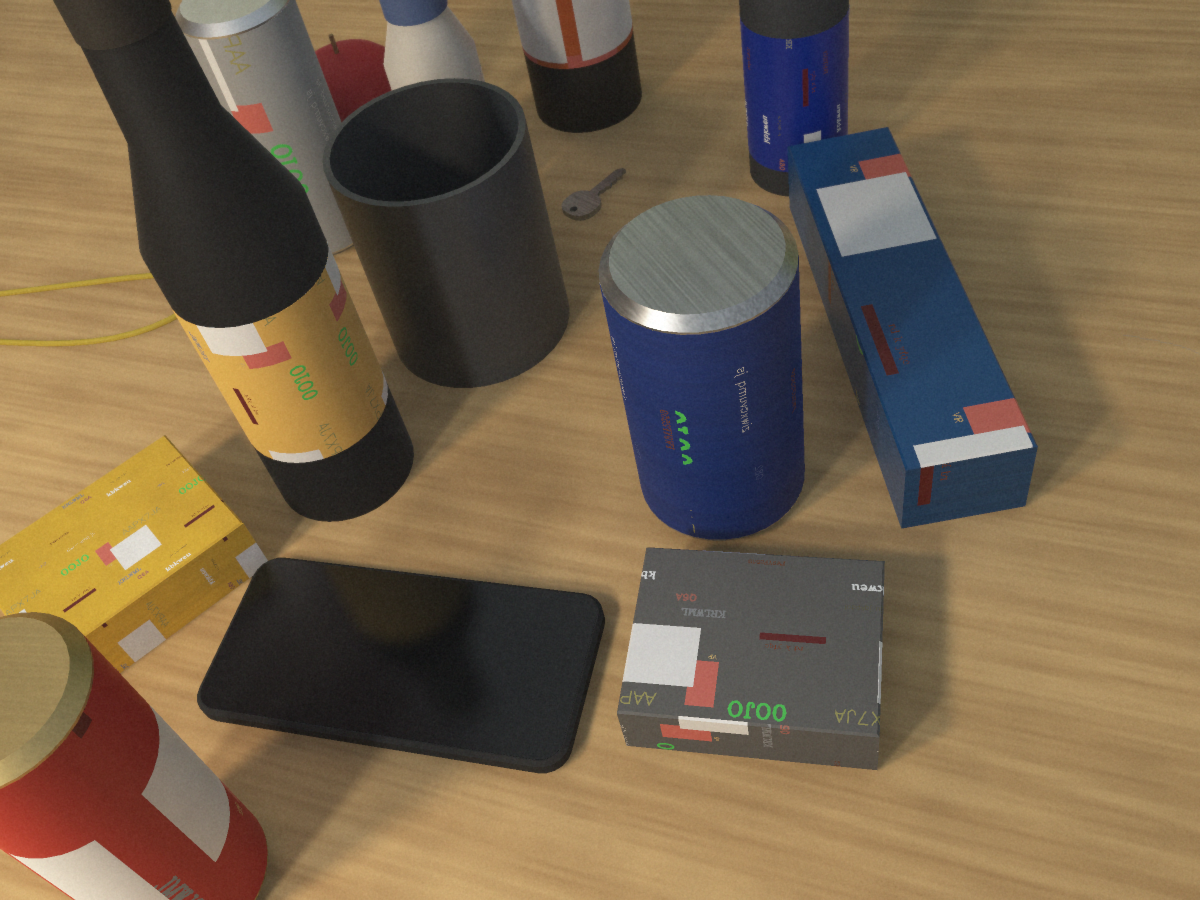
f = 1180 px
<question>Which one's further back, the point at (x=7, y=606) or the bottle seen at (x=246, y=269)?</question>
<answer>the point at (x=7, y=606)</answer>
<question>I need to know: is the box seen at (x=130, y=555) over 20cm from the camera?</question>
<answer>yep</answer>
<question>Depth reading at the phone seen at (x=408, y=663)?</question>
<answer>about 43.8cm</answer>
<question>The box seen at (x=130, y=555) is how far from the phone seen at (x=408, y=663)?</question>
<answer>about 12.2cm</answer>
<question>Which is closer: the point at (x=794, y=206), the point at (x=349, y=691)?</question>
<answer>the point at (x=349, y=691)</answer>
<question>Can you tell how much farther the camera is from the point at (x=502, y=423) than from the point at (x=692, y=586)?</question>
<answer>about 9.9cm</answer>
